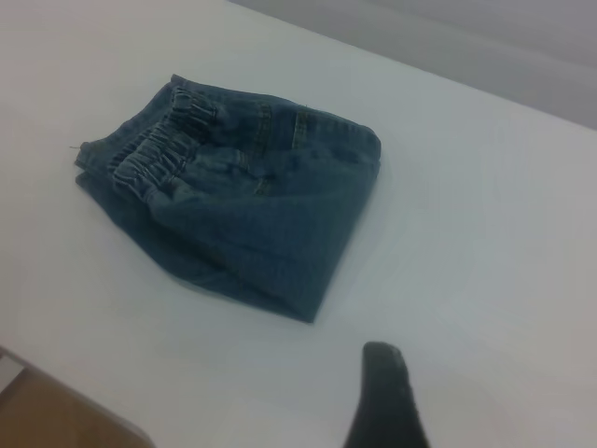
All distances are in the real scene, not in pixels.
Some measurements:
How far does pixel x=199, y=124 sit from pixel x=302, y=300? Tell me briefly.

From pixel x=302, y=300 to pixel x=199, y=124 it is 9.3 in.

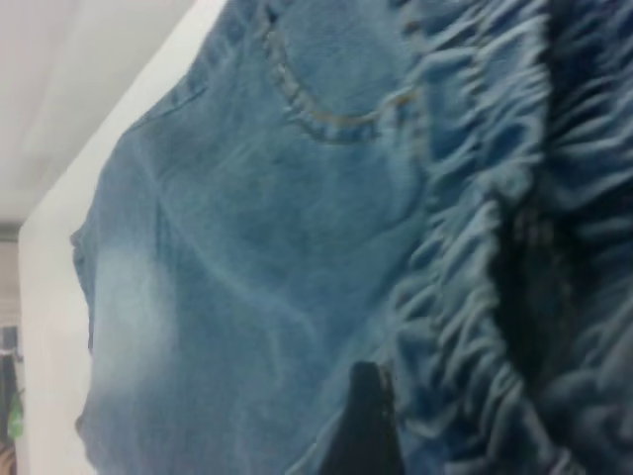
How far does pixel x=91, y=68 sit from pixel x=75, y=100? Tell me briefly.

From pixel x=75, y=100 to pixel x=91, y=68 it is 2.8 in.

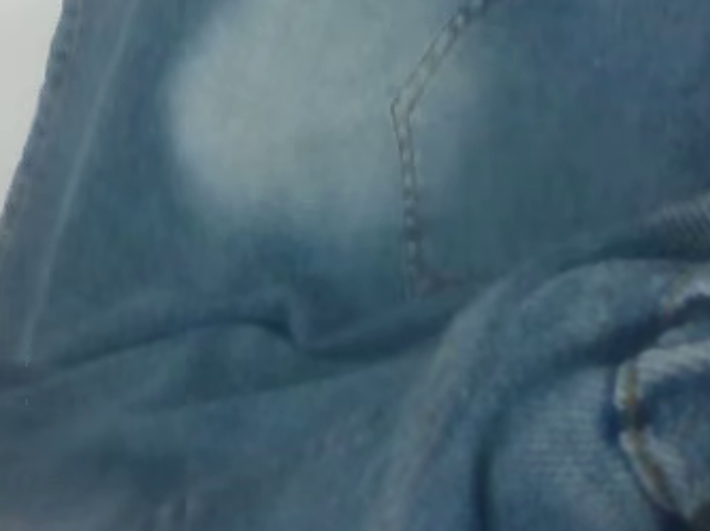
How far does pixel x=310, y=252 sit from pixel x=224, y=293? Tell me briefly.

From pixel x=224, y=293 to pixel x=310, y=252 it is 1.5 in.

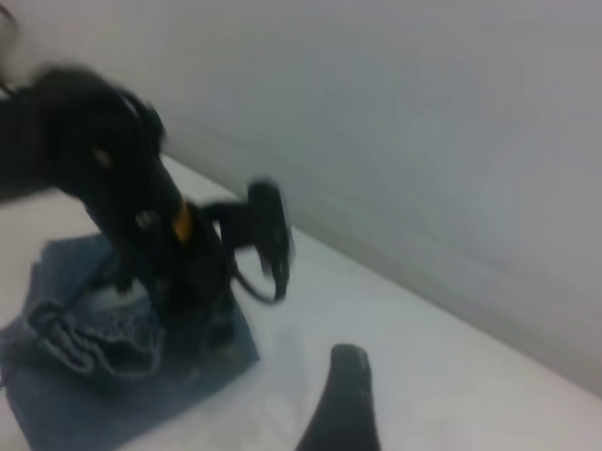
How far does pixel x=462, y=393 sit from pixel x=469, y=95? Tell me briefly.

From pixel x=469, y=95 to pixel x=462, y=393 it is 13.7 in.

